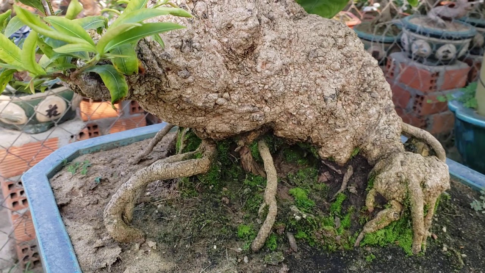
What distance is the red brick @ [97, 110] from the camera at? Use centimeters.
About 172 cm.
